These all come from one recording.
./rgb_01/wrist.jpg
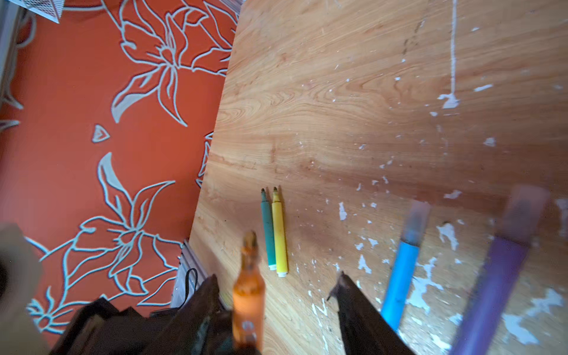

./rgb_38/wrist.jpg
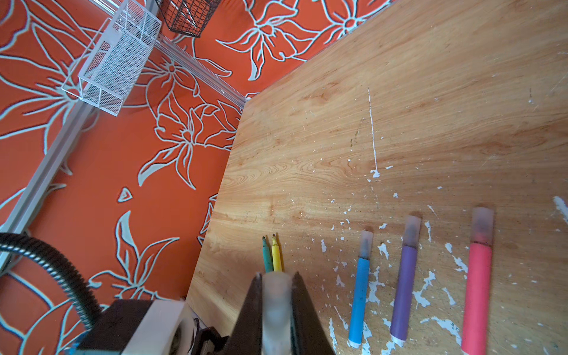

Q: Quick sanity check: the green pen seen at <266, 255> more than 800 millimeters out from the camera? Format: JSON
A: {"answer": false}
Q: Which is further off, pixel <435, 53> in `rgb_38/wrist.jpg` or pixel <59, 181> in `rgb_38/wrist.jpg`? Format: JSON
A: {"answer": "pixel <59, 181> in `rgb_38/wrist.jpg`"}
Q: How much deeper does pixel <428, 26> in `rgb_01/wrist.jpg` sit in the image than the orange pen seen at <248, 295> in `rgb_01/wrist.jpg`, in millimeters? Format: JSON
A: {"answer_mm": 114}
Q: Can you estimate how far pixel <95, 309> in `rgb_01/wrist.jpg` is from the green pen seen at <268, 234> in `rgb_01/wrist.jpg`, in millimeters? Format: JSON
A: {"answer_mm": 212}
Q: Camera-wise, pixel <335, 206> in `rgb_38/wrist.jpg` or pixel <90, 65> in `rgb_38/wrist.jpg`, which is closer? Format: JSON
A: {"answer": "pixel <335, 206> in `rgb_38/wrist.jpg`"}
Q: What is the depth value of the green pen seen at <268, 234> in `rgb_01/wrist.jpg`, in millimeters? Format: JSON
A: {"answer_mm": 311}
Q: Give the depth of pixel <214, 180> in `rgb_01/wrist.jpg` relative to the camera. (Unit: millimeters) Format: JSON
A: {"answer_mm": 534}
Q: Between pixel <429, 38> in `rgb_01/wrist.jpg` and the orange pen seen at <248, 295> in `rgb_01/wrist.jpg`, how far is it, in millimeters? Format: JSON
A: {"answer_mm": 261}
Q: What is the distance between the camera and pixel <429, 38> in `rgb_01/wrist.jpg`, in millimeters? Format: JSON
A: {"answer_mm": 196}
